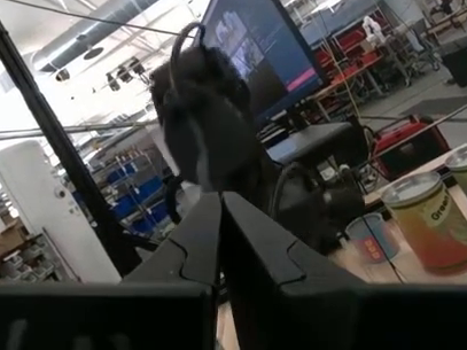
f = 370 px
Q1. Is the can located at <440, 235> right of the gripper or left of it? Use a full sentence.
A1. For alignment with the can located at <440, 235>, the direction of travel is right.

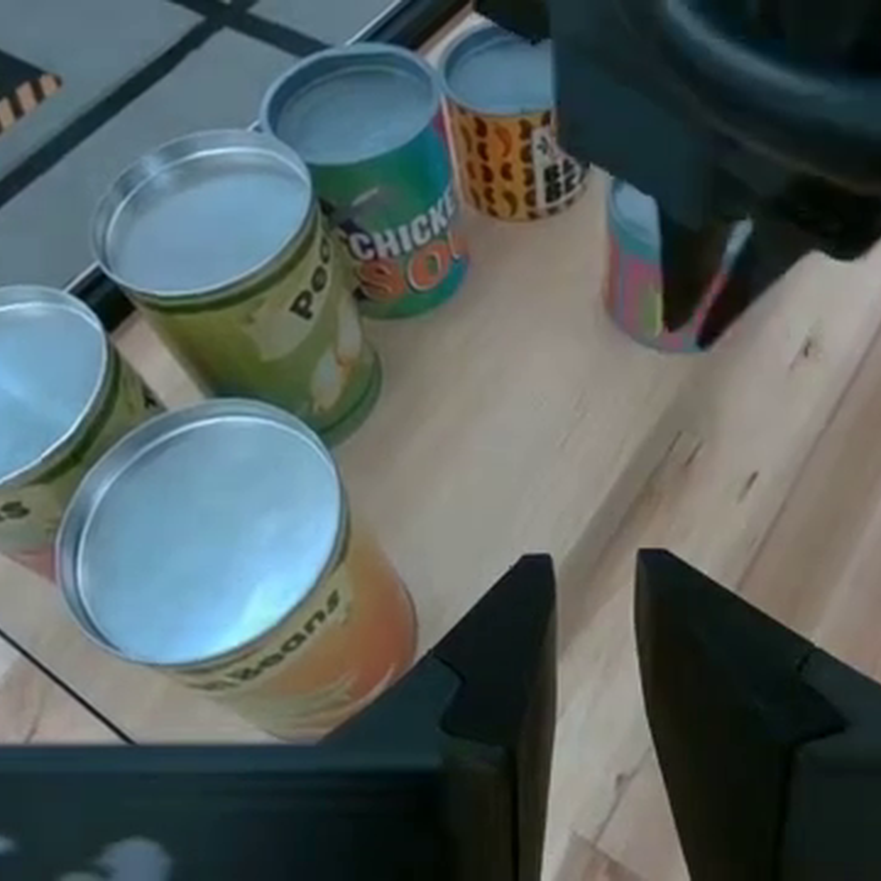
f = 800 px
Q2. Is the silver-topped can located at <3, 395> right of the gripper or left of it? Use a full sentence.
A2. For alignment with the silver-topped can located at <3, 395>, the direction of travel is left.

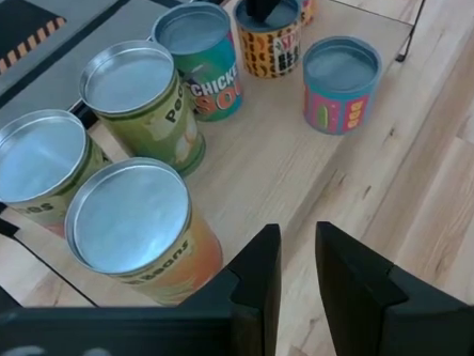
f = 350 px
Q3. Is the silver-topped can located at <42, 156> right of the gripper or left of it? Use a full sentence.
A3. For alignment with the silver-topped can located at <42, 156>, the direction of travel is left.

